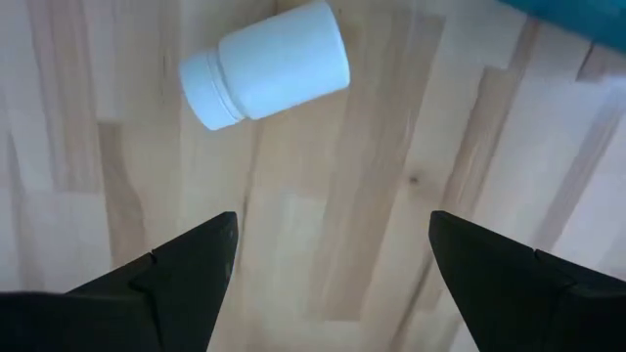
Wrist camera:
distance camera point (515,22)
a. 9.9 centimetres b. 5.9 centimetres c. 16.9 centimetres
c. 16.9 centimetres
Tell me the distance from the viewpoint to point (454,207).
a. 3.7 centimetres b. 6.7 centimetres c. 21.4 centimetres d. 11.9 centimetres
c. 21.4 centimetres
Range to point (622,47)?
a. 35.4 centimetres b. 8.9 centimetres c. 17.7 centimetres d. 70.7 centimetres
c. 17.7 centimetres
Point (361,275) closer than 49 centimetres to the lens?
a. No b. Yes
b. Yes
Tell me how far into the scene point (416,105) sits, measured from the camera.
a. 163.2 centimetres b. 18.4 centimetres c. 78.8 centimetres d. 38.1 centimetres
b. 18.4 centimetres
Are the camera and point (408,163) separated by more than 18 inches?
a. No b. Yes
a. No
